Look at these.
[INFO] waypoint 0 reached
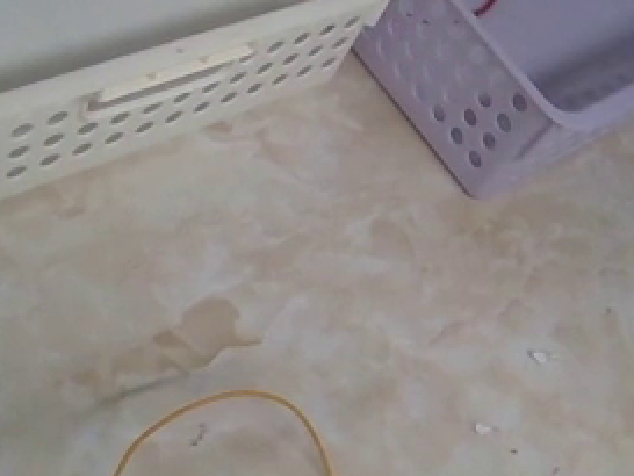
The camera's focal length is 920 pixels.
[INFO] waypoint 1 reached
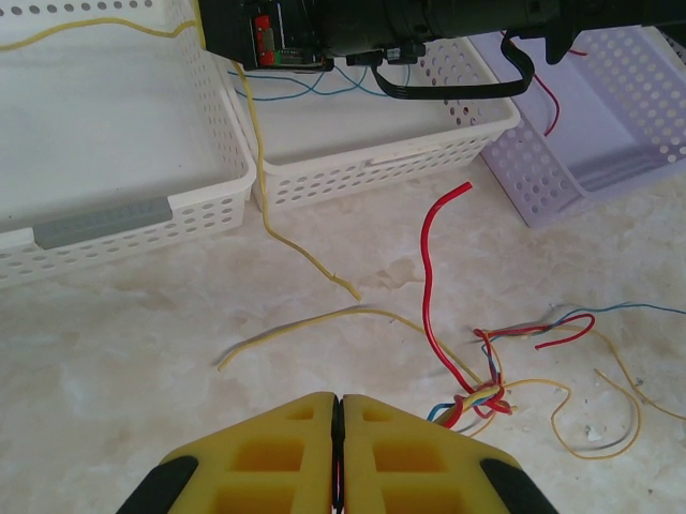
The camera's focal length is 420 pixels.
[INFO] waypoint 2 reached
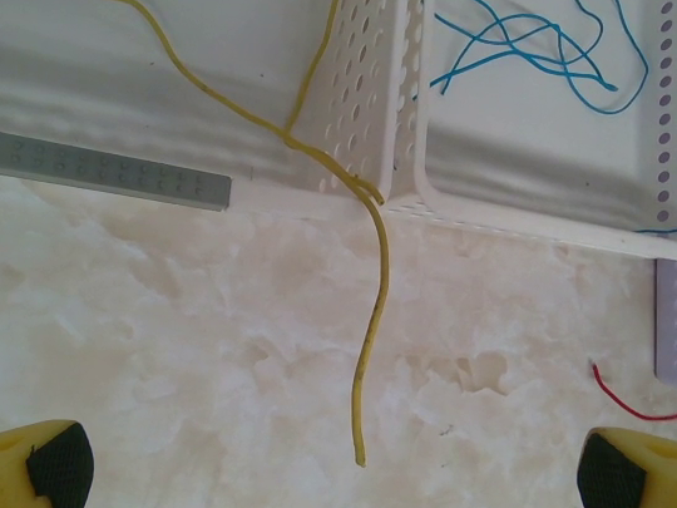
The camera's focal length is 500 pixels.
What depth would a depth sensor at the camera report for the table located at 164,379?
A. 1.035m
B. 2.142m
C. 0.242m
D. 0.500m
C
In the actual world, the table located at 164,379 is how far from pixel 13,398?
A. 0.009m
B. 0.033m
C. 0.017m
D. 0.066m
D
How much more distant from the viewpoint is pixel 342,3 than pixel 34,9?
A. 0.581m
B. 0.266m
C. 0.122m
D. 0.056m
D
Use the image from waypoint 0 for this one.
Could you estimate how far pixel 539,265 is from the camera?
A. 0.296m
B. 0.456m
B
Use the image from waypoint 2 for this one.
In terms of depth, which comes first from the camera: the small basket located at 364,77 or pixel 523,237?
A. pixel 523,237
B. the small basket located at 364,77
B
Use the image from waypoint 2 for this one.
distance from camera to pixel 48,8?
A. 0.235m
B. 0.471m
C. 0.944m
A
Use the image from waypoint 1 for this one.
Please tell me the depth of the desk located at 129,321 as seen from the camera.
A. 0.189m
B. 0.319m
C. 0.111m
B
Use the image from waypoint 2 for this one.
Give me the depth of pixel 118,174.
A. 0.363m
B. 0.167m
B
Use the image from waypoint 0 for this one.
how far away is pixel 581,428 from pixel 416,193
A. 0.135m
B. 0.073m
A
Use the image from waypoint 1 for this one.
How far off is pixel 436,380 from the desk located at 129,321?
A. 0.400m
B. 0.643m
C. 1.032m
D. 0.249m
D
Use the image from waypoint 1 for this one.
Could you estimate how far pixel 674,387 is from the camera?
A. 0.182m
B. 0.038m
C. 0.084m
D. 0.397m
D
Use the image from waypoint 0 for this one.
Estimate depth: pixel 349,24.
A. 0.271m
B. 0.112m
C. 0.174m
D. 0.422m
D
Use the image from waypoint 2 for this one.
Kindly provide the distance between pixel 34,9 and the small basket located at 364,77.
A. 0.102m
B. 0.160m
B
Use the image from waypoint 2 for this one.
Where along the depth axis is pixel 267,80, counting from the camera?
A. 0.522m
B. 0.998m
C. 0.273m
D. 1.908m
C
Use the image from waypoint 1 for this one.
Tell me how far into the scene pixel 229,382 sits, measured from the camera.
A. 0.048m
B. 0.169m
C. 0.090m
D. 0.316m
D
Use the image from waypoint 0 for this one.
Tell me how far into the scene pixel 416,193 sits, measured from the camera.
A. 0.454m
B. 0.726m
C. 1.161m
A
